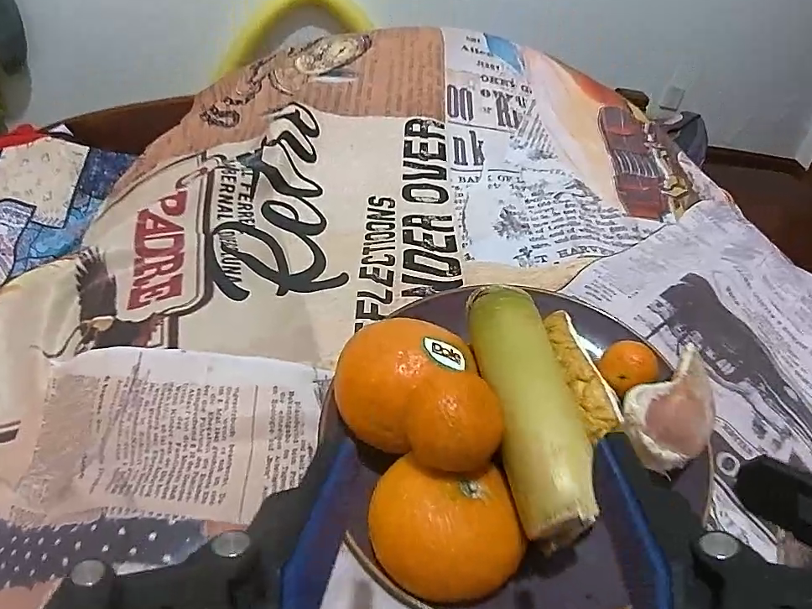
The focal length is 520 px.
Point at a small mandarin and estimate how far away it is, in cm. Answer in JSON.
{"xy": [454, 419], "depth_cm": 17.3}
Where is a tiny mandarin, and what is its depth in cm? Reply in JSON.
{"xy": [628, 366], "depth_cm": 25.9}
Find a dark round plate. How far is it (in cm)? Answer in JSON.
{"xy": [561, 600], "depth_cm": 19.3}
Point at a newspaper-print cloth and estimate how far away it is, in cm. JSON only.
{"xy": [158, 411], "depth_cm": 21.4}
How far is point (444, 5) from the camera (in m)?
1.264
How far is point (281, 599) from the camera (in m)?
0.068
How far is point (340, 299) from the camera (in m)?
0.300
